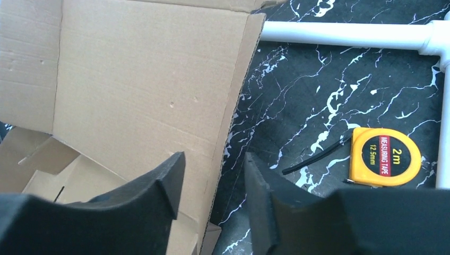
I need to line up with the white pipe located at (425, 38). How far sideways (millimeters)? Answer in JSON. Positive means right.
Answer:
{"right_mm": 218}
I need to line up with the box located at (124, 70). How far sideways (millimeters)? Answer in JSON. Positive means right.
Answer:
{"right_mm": -94}
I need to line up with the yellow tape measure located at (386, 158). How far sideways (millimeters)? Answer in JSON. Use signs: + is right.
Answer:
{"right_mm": 160}
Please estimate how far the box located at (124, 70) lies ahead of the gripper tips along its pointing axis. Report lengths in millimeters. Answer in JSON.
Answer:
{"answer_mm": 116}
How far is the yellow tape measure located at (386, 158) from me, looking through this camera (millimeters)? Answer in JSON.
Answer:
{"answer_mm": 215}
